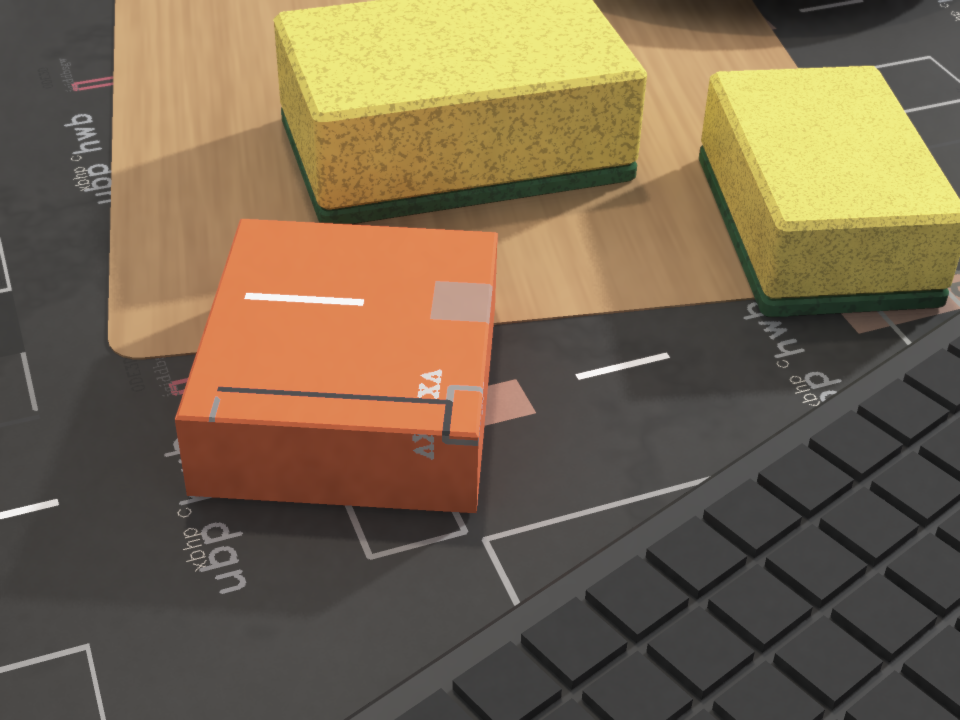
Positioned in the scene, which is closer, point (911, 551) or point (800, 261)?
point (911, 551)

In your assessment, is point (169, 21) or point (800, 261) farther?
point (169, 21)

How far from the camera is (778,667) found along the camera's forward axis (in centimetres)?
30.8

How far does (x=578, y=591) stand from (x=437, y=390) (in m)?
0.06

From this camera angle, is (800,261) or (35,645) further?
(800,261)

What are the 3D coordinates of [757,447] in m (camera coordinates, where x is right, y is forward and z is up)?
(0.069, 0.360, -0.022)

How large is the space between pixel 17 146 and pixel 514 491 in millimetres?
223

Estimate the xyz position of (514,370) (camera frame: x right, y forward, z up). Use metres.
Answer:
(0.009, 0.400, -0.003)

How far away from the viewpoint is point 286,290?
0.38 m

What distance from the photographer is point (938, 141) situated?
494mm

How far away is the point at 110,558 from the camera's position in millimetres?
346

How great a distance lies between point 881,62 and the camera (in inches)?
21.04

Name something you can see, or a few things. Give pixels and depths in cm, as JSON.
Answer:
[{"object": "sponge", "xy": [455, 103], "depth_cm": 43.1}]

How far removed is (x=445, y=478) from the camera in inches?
13.78

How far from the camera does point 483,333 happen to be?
36.8 cm

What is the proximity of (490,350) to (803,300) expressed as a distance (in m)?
0.09

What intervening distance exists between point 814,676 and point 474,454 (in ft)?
0.30

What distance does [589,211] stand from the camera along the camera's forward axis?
457 millimetres
